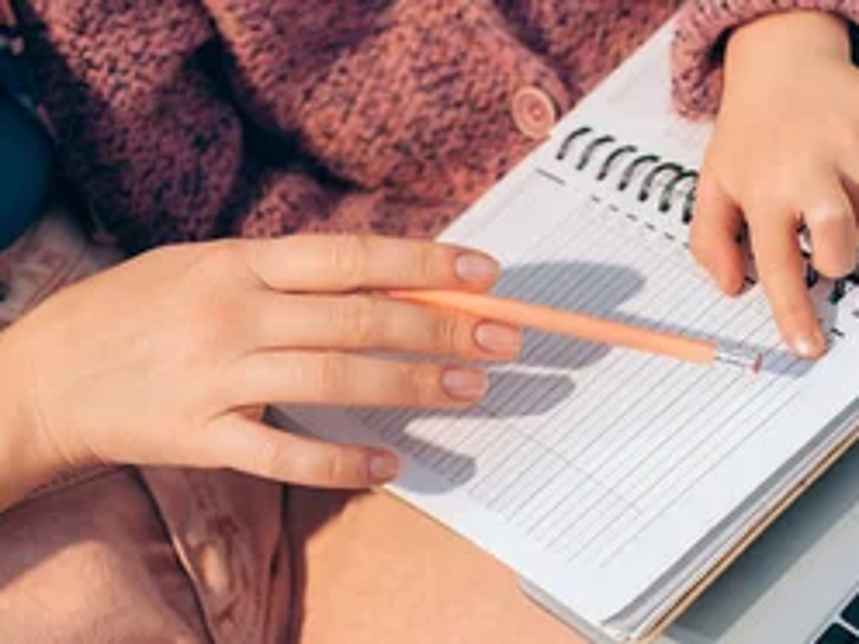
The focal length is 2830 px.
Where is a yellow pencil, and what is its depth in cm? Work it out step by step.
Position in the image: (583, 327)
Edge pixels: (389, 292), (756, 361)
Apparent size = sqrt((756 - 389)**2 + (361 - 292)**2) = 373 px
Real size ~ 11.8 cm
Distance = focal length * real size / apparent size = 2830 * 11.8 / 373 = 89.5 cm
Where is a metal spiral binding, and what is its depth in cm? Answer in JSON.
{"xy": [684, 195], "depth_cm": 95.8}
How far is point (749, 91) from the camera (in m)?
0.957
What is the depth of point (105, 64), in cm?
97.0
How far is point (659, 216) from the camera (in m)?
0.957
